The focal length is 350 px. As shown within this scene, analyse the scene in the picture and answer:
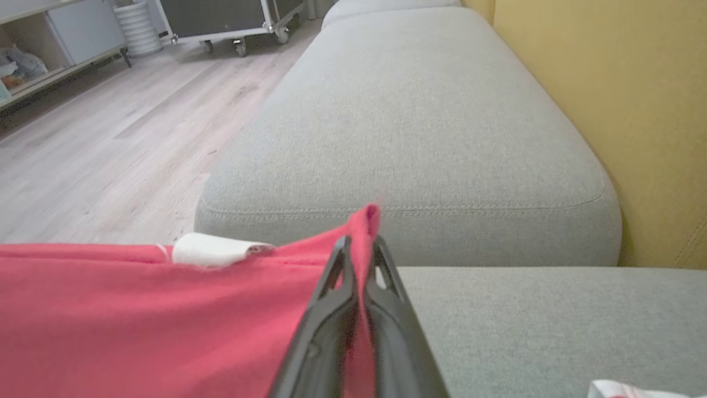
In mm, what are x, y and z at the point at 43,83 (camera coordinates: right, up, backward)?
(-1746, 651, -1932)

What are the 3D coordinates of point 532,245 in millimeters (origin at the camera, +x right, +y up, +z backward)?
(204, -53, -389)

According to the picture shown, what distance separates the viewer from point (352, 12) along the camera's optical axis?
1.38 meters

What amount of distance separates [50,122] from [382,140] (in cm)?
218.5

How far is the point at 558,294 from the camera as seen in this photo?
0.847 feet

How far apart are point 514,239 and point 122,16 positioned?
3.23m

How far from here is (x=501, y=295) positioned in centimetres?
26.2

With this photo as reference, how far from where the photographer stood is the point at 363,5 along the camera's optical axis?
4.643 feet

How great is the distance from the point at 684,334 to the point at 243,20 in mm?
2545

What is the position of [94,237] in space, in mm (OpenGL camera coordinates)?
(-746, -109, -984)

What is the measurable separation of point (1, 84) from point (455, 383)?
2.49 metres

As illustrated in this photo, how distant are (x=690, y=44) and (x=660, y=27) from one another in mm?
55

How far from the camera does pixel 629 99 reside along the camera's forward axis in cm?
41.9

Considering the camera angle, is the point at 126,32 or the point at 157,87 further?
the point at 126,32

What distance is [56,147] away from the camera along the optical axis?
61.05 inches

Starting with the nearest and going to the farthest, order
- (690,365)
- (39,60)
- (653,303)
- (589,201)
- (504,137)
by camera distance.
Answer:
(690,365) < (653,303) < (589,201) < (504,137) < (39,60)

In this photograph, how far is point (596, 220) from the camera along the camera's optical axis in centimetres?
38.9

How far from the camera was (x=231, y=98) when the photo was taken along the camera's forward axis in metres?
1.76

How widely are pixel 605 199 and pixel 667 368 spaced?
0.24 meters

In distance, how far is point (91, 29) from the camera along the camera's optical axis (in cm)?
223.2

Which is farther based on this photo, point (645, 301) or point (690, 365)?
point (645, 301)

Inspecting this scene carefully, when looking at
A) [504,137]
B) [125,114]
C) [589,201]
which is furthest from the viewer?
[125,114]

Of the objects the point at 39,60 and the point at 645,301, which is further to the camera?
the point at 39,60
